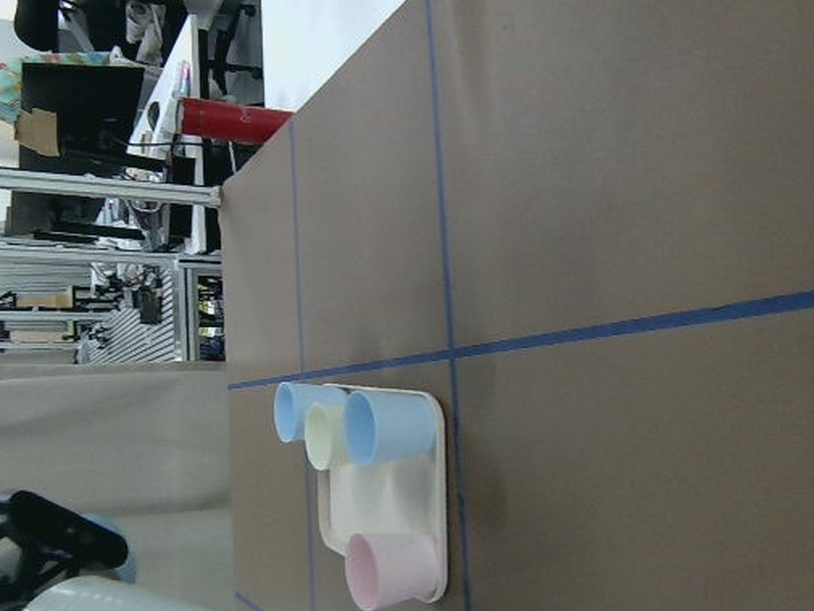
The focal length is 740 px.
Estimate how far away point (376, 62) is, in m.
0.896
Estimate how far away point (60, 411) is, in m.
1.861
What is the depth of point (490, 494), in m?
0.693
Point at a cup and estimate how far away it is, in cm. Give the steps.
Pixel: (390, 568)
Opposite edges: (345, 572), (439, 572)
Size in the image = 439 - 345 = 94 px
Actual size ≈ 9.7 cm
Distance from the camera = focal length * actual size / size in the image = 740 * 9.7 / 94 = 76.4 cm
